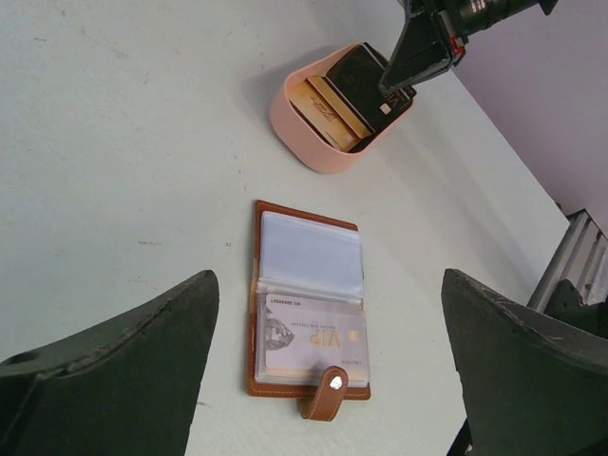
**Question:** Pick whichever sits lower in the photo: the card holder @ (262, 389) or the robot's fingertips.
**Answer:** The card holder @ (262, 389)

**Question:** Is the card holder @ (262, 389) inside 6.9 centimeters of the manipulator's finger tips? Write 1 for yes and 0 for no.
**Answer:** 0

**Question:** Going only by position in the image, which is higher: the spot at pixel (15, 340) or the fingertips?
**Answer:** The fingertips

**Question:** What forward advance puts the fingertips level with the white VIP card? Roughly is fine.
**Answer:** Approx. 6 centimeters

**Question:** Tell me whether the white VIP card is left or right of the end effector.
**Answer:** Left

